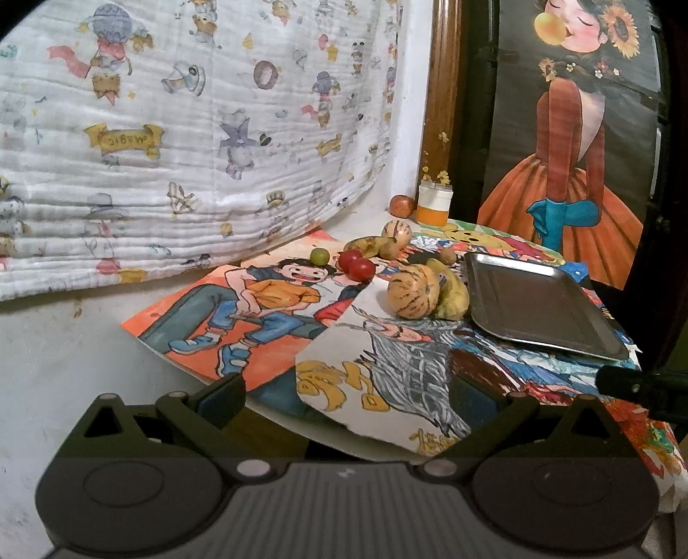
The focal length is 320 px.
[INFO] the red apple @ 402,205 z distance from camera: 30.4 inches.
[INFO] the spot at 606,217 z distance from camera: 29.6 inches.
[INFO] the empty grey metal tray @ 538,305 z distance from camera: 15.0 inches.
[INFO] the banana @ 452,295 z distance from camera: 12.5 inches.
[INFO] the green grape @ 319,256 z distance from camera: 16.5 inches.
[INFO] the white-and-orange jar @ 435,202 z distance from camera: 27.9 inches.
